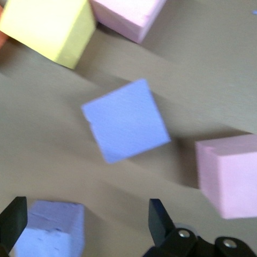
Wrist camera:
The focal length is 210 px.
Query: Tell me whether the purple block at (241, 179) is above or below the gripper axis in the wrist view, and how far.
Result: up by 1.9 cm
Query: The purple block at (241, 179) sideways from the fingers: how far?
Result: right by 13.1 cm
Query: How deep is the purple block at (241, 179) relative to the fingertips, in the gripper's pointing direction?
Result: ~1.4 cm
